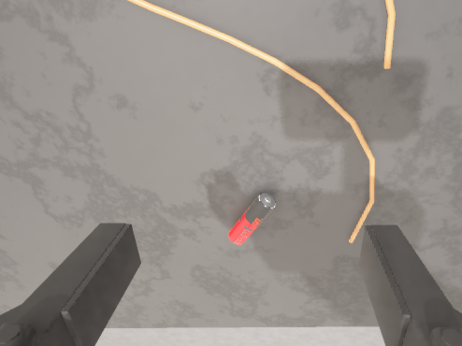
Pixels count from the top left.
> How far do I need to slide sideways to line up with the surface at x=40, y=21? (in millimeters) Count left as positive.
121
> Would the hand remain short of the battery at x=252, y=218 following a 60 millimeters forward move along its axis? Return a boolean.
true
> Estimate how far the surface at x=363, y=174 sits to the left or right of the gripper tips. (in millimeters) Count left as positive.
-67
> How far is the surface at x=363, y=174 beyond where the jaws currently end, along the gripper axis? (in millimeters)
98
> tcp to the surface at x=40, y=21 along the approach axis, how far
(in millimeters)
104
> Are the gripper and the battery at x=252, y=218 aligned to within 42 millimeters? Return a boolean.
false
